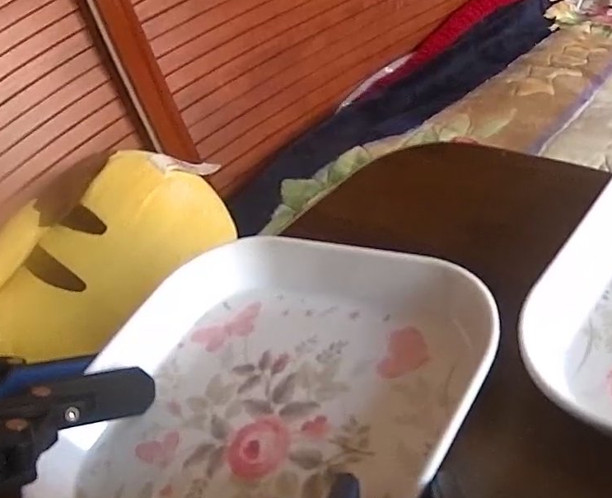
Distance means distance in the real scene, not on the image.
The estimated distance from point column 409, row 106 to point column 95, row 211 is 46.6 centimeters.
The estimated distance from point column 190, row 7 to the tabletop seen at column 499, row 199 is 57.7 centimeters.
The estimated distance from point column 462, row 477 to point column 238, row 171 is 69.5 centimeters.
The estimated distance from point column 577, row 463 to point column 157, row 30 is 68.2 centimeters.
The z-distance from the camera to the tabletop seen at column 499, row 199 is 26.1 centimeters.
